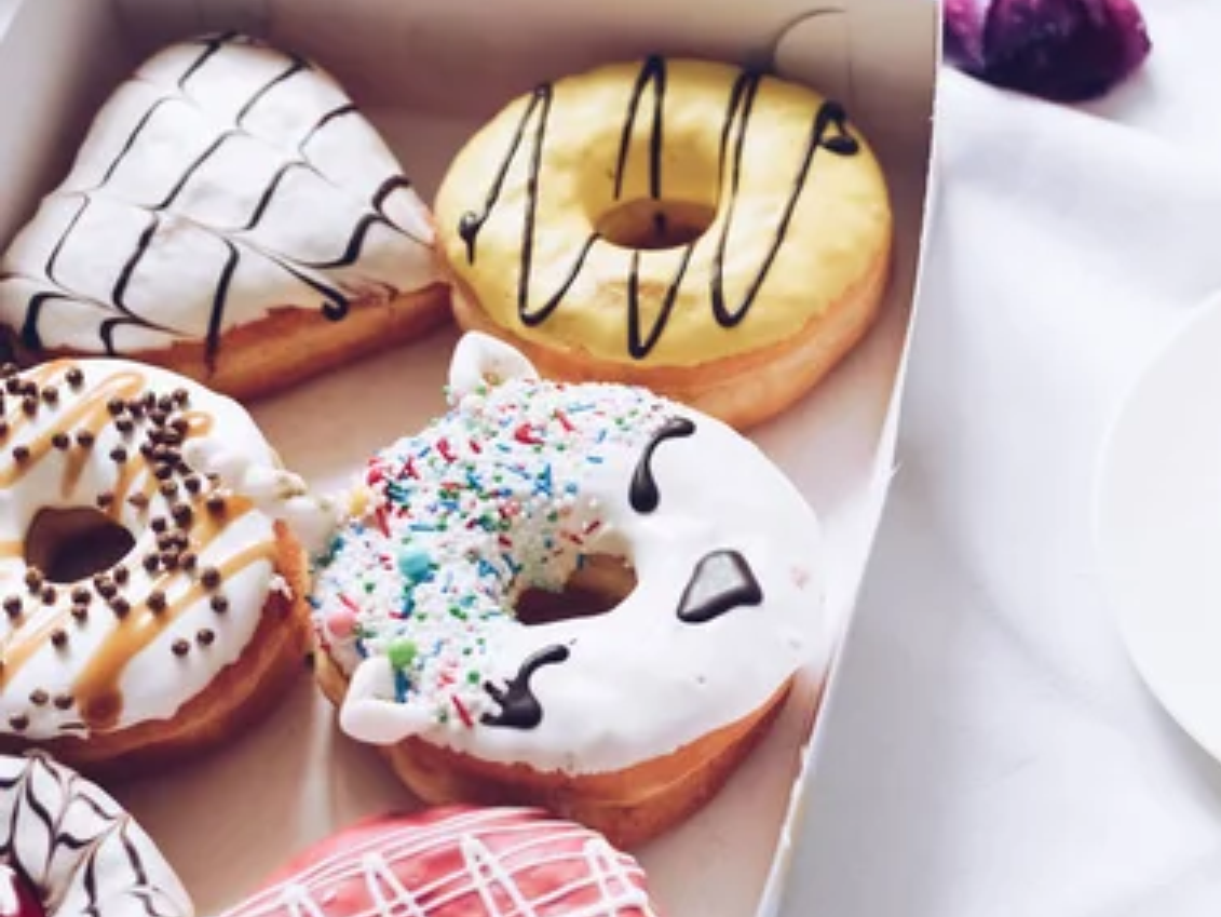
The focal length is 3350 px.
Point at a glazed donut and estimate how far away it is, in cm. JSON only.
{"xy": [539, 562], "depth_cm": 65.1}
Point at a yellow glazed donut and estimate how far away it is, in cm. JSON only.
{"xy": [672, 231], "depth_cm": 73.6}
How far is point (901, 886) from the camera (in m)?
0.63
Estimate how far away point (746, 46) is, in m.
0.72
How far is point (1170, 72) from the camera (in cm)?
76.5
